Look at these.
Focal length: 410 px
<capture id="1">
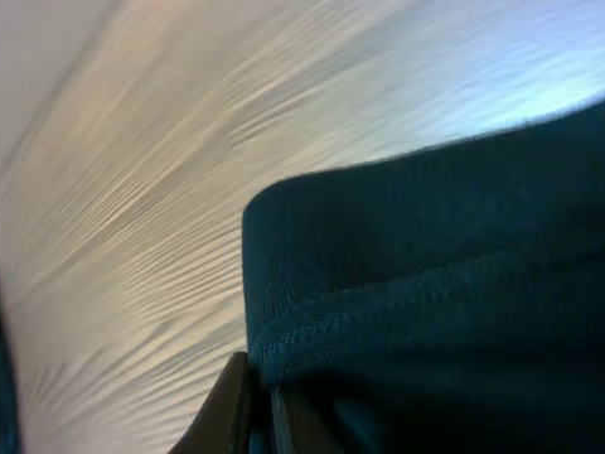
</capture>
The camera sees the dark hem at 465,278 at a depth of 0.147 m.
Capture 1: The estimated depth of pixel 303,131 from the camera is 0.218 m.
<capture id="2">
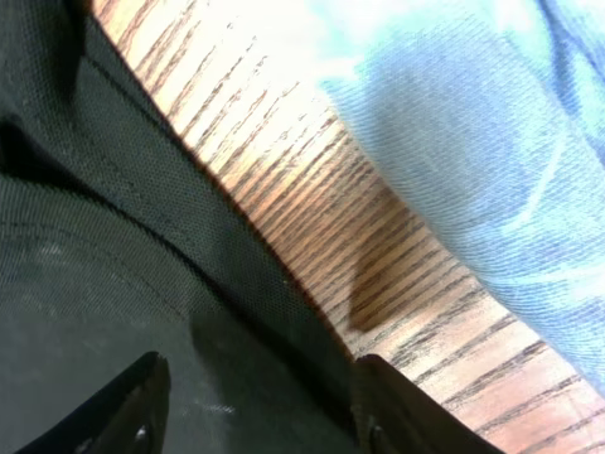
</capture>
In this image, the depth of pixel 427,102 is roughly 0.067 m.
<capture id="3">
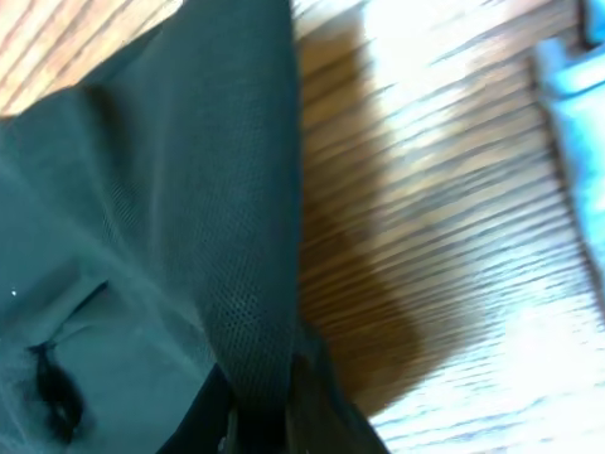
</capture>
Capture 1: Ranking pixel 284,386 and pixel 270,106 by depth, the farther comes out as pixel 270,106.
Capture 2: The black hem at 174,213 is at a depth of 0.103 m.
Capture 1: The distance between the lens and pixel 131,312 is 0.315 m.
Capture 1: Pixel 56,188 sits 0.385 m from the camera.
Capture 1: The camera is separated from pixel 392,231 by 0.173 m.
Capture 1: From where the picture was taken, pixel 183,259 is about 0.277 m away.
